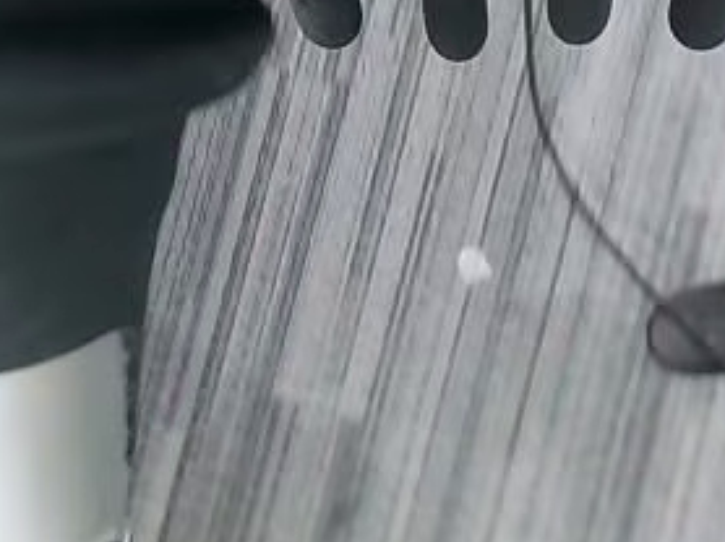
How far is the spot at [387, 324] from me, looking through this camera?
(A) 63.0cm (B) 113.0cm
A
how far away is the spot at [376, 436] from the camera in this shot
(A) 112.4cm (B) 199.9cm (C) 63.2cm
C
Depth estimate for the spot at [483, 274], please.
(A) 61.1cm (B) 94.9cm (C) 147.4cm
A
Report the depth value at the spot at [455, 452].
(A) 120.0cm (B) 61.6cm
B
